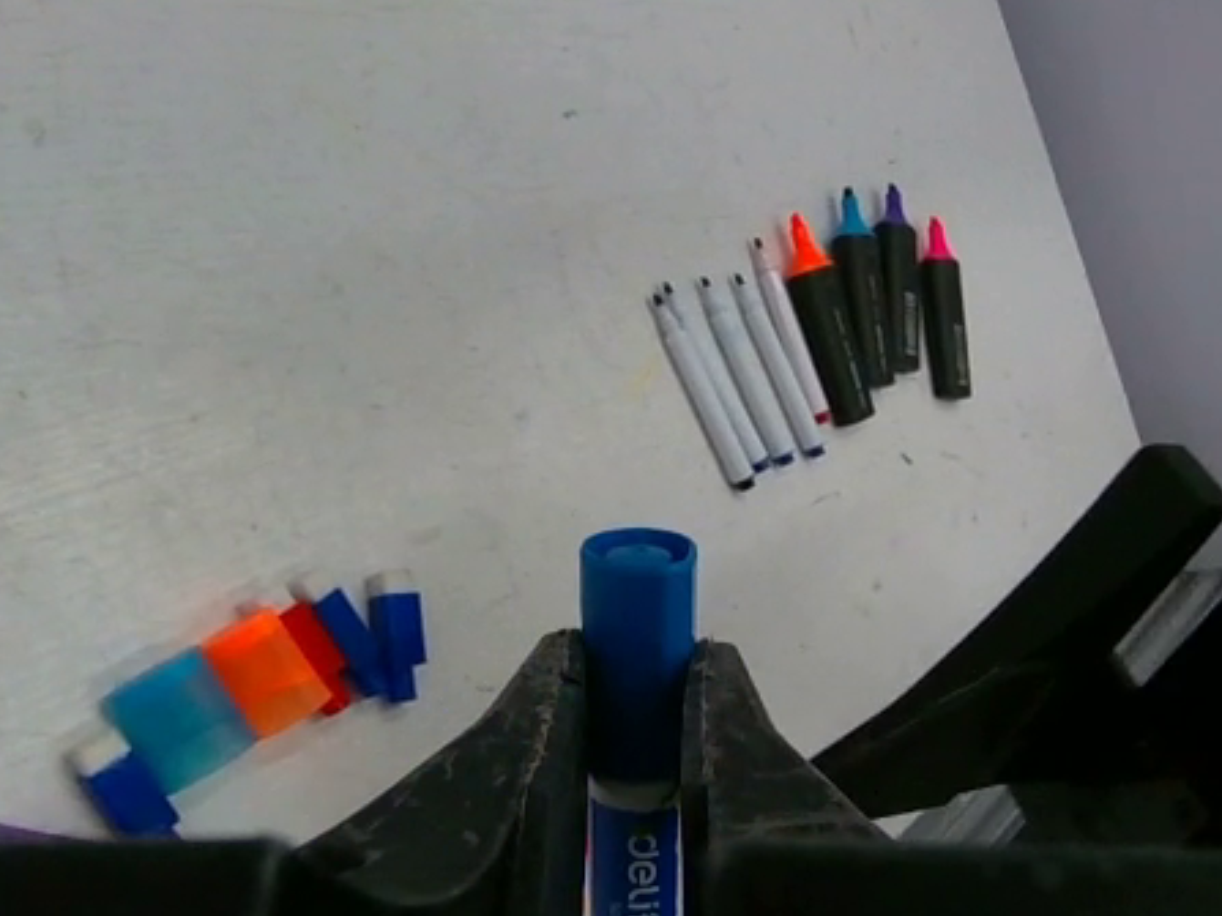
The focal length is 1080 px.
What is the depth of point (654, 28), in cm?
46.2
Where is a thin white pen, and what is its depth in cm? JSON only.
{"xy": [720, 313], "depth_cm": 45.7}
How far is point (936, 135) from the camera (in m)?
0.614
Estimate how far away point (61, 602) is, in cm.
27.3
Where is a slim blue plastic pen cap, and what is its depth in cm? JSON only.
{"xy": [641, 572], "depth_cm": 12.7}
